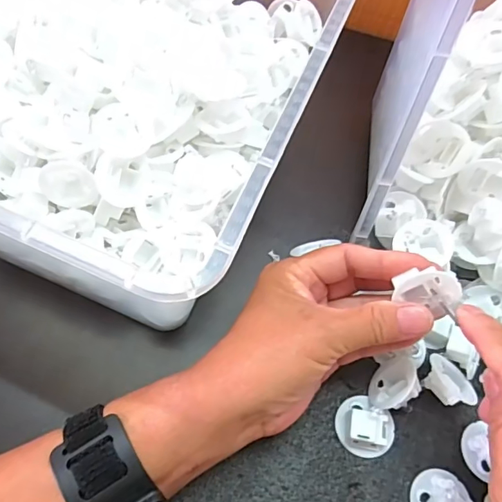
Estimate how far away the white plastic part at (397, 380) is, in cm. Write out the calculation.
Edges: (395, 357), (395, 409)
Actual size ≈ 3.0 cm
Size in pixels = 409 - 357 = 52 px
Focal length ≈ 470 px
Distance = focal length · actual size / size in pixels = 470 · 3.0 / 52 = 27.1 cm
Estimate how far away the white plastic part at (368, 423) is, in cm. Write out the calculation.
Edges: (364, 395), (364, 458)
Actual size ≈ 3.6 cm
Size in pixels = 458 - 395 = 63 px
Distance = focal length · actual size / size in pixels = 470 · 3.6 / 63 = 26.9 cm
